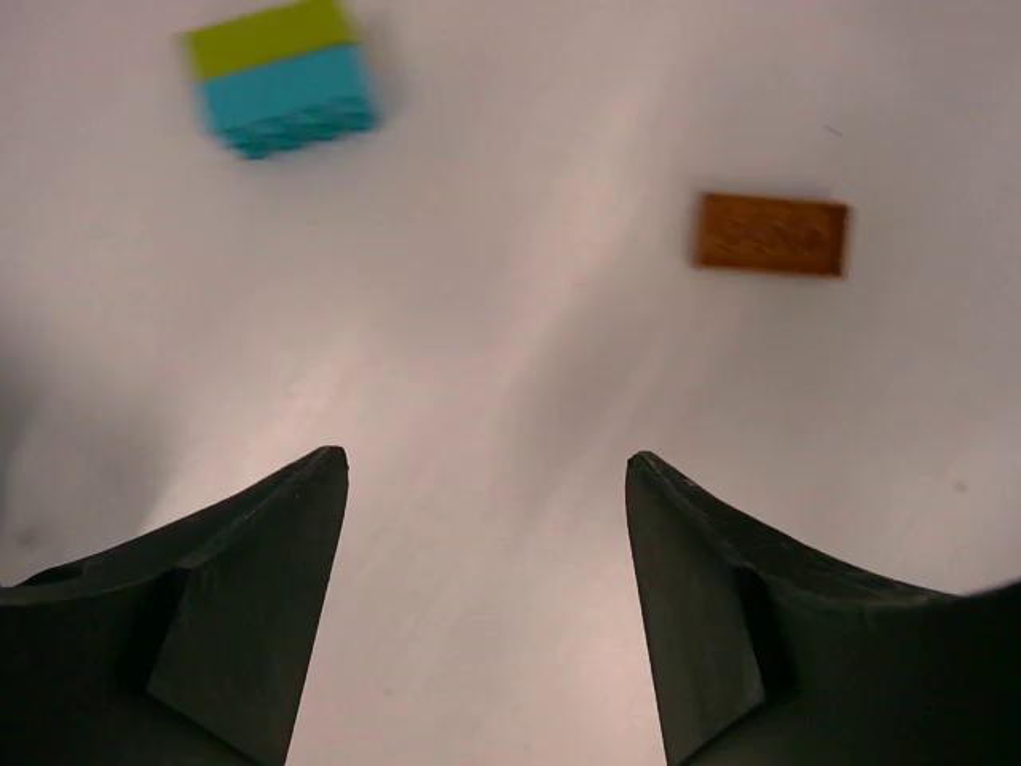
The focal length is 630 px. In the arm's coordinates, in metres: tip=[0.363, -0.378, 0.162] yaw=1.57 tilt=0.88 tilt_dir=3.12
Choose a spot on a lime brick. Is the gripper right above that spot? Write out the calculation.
Lime brick: at (272, 35)
Where the gripper would land: (483, 430)
Gap right in the picture ≈ -0.083 m
Gap up in the picture ≈ 0.153 m
Picture right, in the arm's axes = (cos(yaw), sin(yaw)) = (cos(1.57), sin(1.57)) = (0.001, 1.000)
Picture up, in the arm's axes = (-sin(yaw), cos(yaw)) = (-1.000, 0.001)
Move = gap right × picture right + gap up × picture up = -0.083 × (0.001, 1.000) + 0.153 × (-1.000, 0.001) = (-0.153, -0.083) m
Goal = tip + move = (0.363, -0.378) + (-0.153, -0.083) = (0.210, -0.461) m
Length of the move = √((-0.153)² + (-0.083)²) = 0.174 m
Lined up (within 0.02 m)? 0.174 ≥ 0.02, so no
